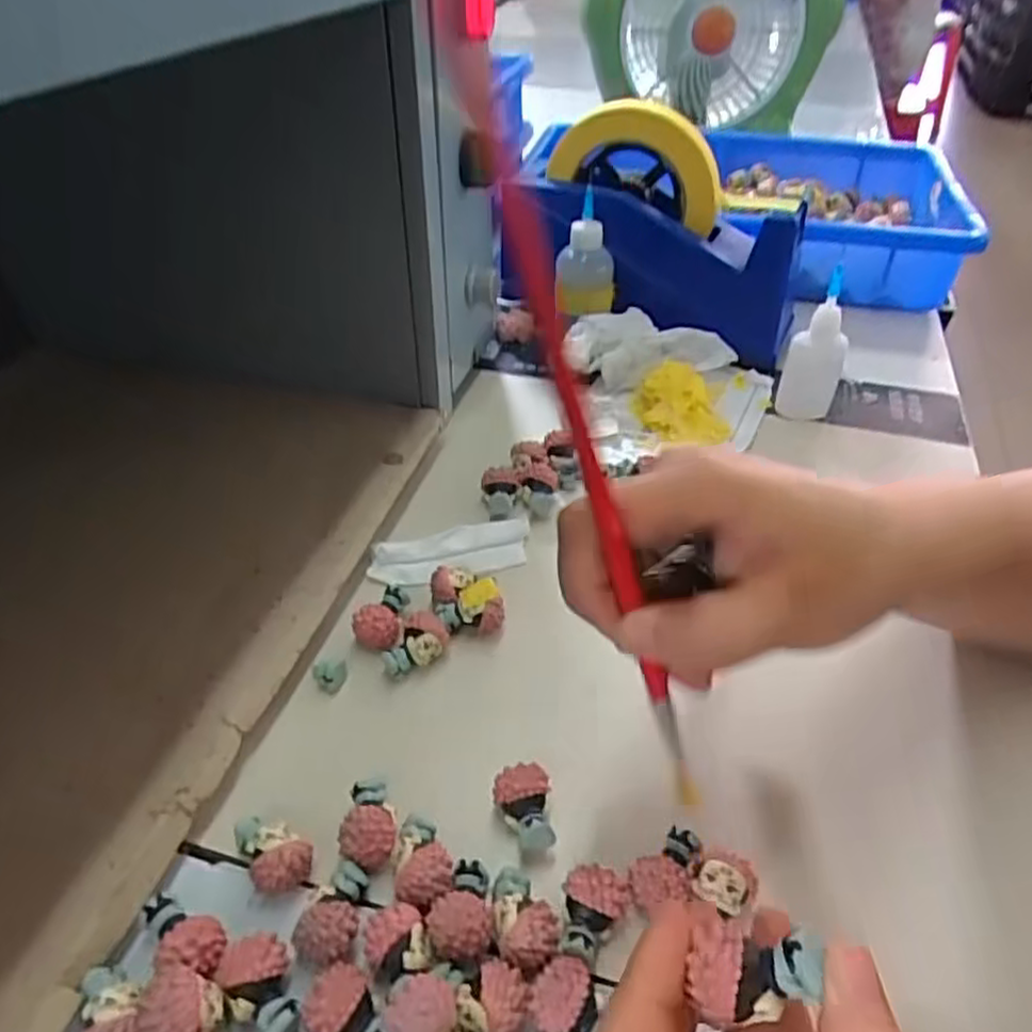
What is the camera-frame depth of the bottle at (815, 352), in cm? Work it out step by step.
Edge pixels: (837, 267), (799, 421)
Real span across the line of sight: about 9.2 cm
Span in pixels = sqrt((837 - 799)^2 + (421 - 267)^2) = 159 px
Focal length: about 760 px
Depth = focal length * real span / span in pixels = 760 * 9.2 / 159 = 44.0 cm
